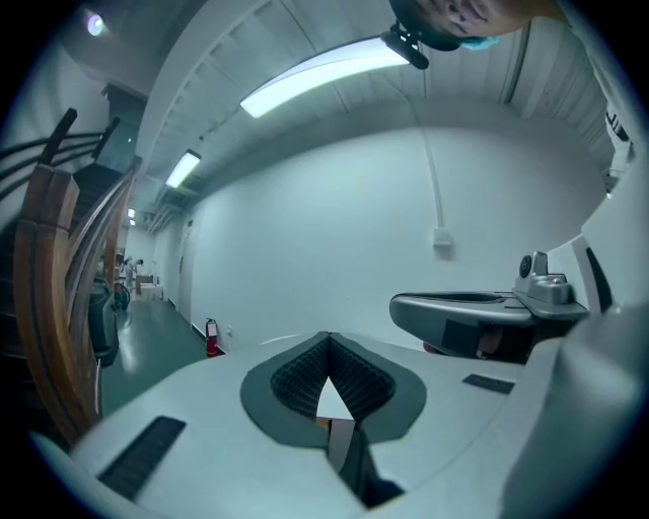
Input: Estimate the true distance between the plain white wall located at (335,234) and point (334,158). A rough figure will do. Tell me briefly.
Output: About 25 inches apart.
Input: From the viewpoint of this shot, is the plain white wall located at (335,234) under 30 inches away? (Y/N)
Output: N
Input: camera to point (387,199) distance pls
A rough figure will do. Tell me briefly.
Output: That's 34 inches.
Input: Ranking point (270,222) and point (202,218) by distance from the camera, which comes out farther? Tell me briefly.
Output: Point (202,218) is more distant.
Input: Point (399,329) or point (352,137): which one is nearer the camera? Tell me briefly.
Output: It's point (399,329).
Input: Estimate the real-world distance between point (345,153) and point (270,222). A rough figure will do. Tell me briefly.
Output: The distance is about 32 inches.
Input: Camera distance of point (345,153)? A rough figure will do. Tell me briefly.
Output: Roughly 40 inches.
